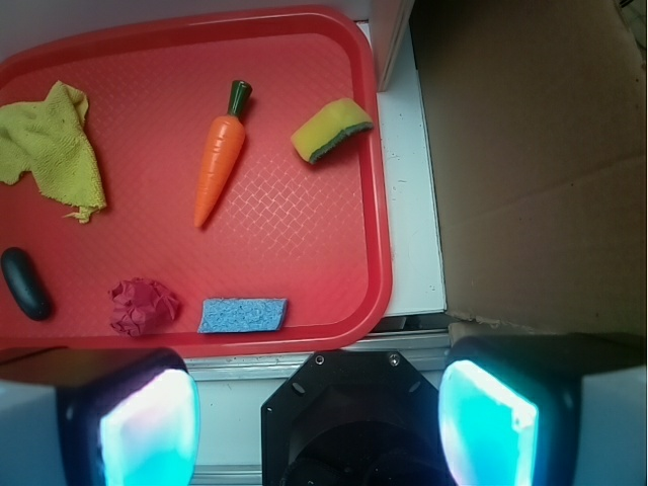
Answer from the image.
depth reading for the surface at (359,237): 31.7 cm.
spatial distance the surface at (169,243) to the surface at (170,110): 13.4 cm.
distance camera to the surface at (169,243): 31.7 cm.
